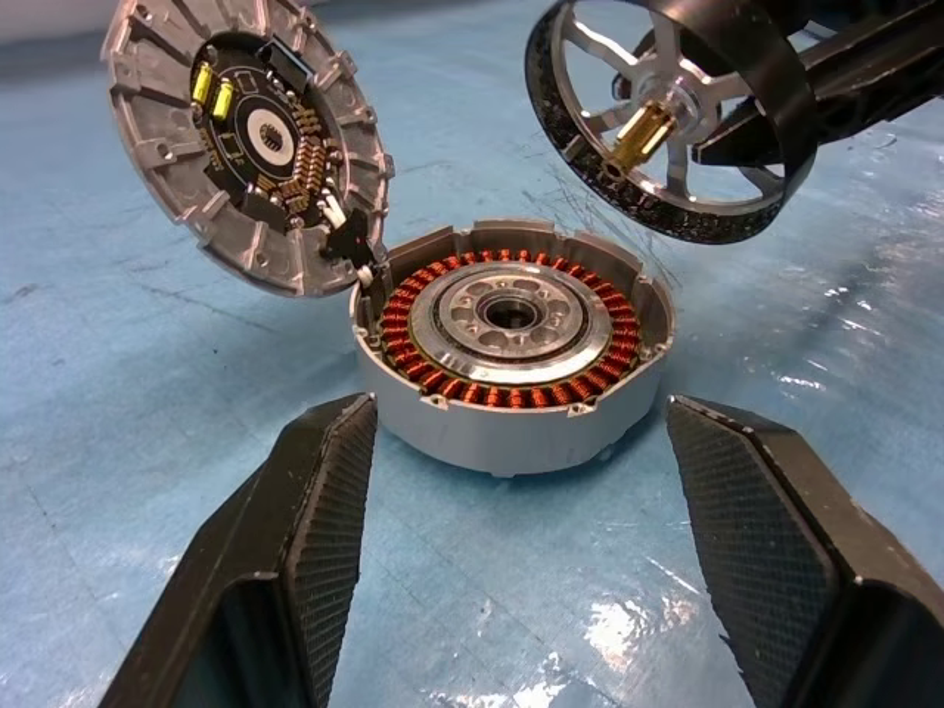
Which way should the lid slide to get closer to the centre of the photo, left or right? Answer: Right
If you cut the photo vertically between the lid and the round silver metal motor housing, would the round silver metal motor housing be on the left-hand piece? Answer: No
